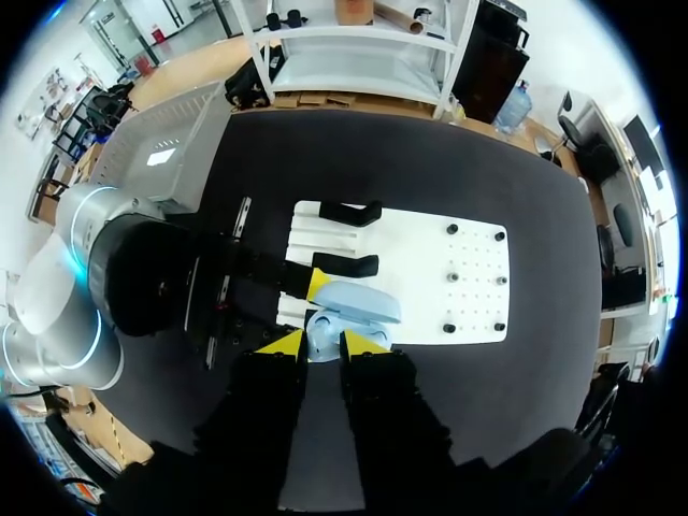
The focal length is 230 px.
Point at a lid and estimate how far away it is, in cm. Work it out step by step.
Pixel: (363, 303)
Edge pixels: (318, 290), (400, 314)
Size in pixels = √((400 − 318)² + (314 − 290)²) = 85 px
True size ≈ 4.5 cm
Depth = focal length × true size / size in pixels = 230 × 4.5 / 85 = 12.2 cm
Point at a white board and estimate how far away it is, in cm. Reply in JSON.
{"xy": [414, 246], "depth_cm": 25.8}
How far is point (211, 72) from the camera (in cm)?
158.3
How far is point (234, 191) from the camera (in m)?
0.298
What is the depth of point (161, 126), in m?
0.342
